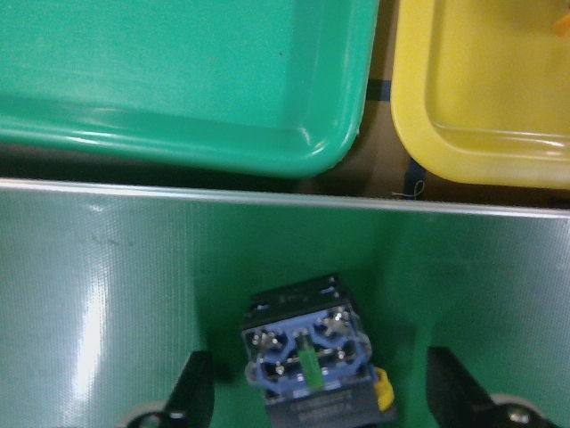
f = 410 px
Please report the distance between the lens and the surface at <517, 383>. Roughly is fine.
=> 6 inches
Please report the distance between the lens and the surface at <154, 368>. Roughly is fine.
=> 6 inches
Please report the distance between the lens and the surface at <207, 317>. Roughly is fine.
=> 6 inches
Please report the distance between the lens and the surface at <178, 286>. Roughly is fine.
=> 6 inches
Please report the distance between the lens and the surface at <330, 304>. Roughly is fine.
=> 5 inches
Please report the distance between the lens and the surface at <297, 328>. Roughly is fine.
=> 5 inches
